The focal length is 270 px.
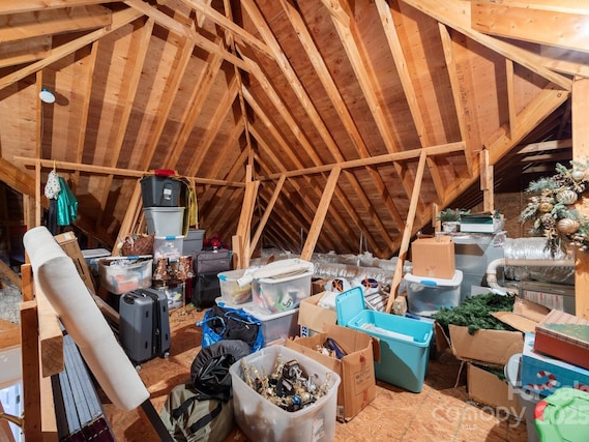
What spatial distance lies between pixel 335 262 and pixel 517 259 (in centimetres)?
287

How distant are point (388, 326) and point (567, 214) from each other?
147cm

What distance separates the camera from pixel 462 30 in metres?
2.31

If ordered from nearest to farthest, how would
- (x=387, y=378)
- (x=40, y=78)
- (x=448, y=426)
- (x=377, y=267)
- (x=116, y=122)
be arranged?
(x=448, y=426) < (x=387, y=378) < (x=40, y=78) < (x=116, y=122) < (x=377, y=267)

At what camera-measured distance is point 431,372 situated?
237 cm

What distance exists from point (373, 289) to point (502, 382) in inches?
62.2

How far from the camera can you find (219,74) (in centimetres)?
368

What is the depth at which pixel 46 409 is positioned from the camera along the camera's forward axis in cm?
116

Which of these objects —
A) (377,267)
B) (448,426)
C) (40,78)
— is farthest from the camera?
(377,267)

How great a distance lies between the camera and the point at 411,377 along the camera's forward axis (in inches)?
80.9

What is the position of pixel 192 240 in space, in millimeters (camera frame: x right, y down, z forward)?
(-1588, 300, 4116)

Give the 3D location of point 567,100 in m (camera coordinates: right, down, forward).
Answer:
(2.40, -1.06, 2.50)

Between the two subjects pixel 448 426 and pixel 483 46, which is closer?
pixel 448 426

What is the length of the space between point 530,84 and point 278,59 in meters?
2.45

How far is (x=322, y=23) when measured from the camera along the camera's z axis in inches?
108

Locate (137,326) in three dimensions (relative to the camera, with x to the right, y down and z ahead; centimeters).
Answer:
(-138, 92, 231)

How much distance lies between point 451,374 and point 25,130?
516cm

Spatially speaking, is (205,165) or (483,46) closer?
(483,46)

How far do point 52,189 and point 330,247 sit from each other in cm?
481

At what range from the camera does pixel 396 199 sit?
4.20m

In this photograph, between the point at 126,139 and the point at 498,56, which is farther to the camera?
the point at 126,139

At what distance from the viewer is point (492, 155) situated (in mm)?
2959

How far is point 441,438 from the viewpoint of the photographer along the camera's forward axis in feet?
5.55
